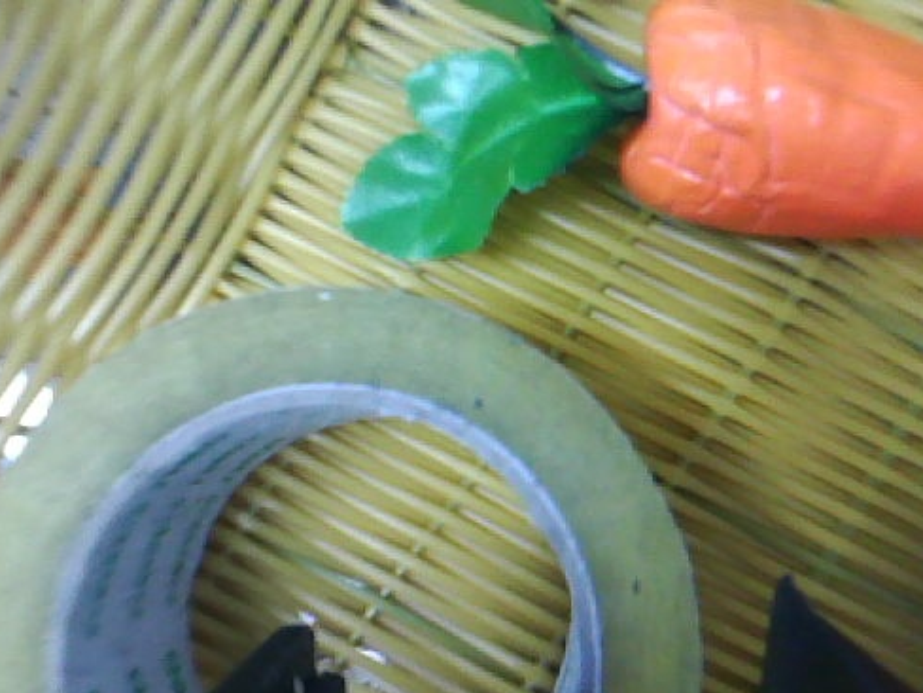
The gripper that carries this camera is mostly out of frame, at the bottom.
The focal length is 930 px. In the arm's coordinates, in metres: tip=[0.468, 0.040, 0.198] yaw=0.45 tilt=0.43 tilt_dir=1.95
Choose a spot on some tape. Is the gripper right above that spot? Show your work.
Tape: pixel (70, 671)
Where the gripper would land: (538, 617)
Gap right in the image ≈ -0.071 m
Gap up in the image ≈ 0.000 m
Image right, in the arm's axes = (cos(yaw), sin(yaw)) = (cos(0.45), sin(0.45)) = (0.900, 0.435)
Image up, in the arm's axes = (-sin(yaw), cos(yaw)) = (-0.435, 0.900)
Move = gap right × image right + gap up × image up = -0.071 × (0.900, 0.435) + 0.000 × (-0.435, 0.900) = (-0.064, -0.031) m
New position = tip + move = (0.468, 0.040) + (-0.064, -0.031) = (0.404, 0.009) m
Length of the move = √((-0.064)² + (-0.031)²) = 0.071 m
Lined up (within 0.02 m)? 0.071 ≥ 0.02, so no
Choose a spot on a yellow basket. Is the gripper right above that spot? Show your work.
Yellow basket: pixel (154, 159)
Where the gripper would land: (538, 617)
Gap right in the image ≈ -0.070 m
Gap up in the image ≈ 0.088 m
Image right, in the arm's axes = (cos(yaw), sin(yaw)) = (cos(0.45), sin(0.45)) = (0.900, 0.435)
Image up, in the arm's axes = (-sin(yaw), cos(yaw)) = (-0.435, 0.900)
Move = gap right × image right + gap up × image up = -0.070 × (0.900, 0.435) + 0.088 × (-0.435, 0.900) = (-0.101, 0.049) m
New position = tip + move = (0.468, 0.040) + (-0.101, 0.049) = (0.367, 0.089) m
Length of the move = √((-0.101)² + 0.049²) = 0.112 m
Lined up (within 0.02 m)? 0.112 ≥ 0.02, so no
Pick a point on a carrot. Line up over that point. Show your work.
Carrot: pixel (802, 122)
Where the gripper would land: (538, 617)
Gap right in the image ≈ 0.044 m
Gap up in the image ≈ 0.084 m
Image right, in the arm's axes = (cos(yaw), sin(yaw)) = (cos(0.45), sin(0.45)) = (0.900, 0.435)
Image up, in the arm's axes = (-sin(yaw), cos(yaw)) = (-0.435, 0.900)
Move = gap right × image right + gap up × image up = 0.044 × (0.900, 0.435) + 0.084 × (-0.435, 0.900) = (0.003, 0.095) m
New position = tip + move = (0.468, 0.040) + (0.003, 0.095) = (0.471, 0.135) m
Length of the move = √(0.003² + 0.095²) = 0.095 m
Lined up to begin with (within 0.02 m)? 0.095 ≥ 0.02, so no
